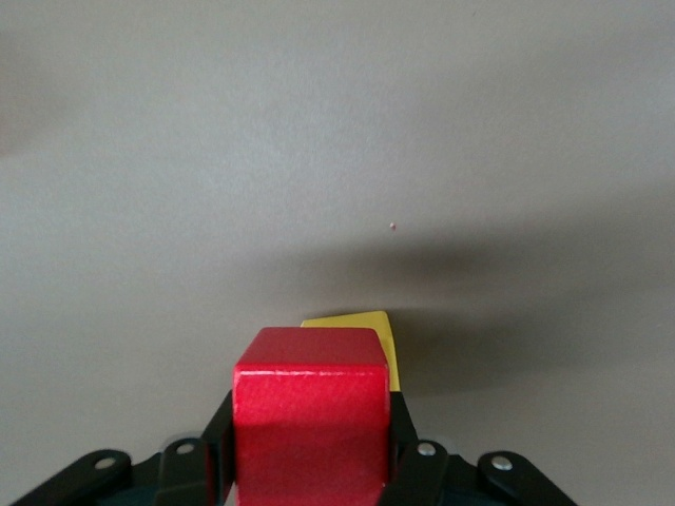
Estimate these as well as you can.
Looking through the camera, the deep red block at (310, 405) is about 12.9 centimeters away.
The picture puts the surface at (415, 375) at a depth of 24.3 centimeters.
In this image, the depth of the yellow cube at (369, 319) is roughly 22.6 centimeters.
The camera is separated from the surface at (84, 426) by 25.4 centimeters.
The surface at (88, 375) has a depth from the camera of 24.9 centimeters.
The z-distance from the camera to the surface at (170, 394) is 24.9 centimeters.
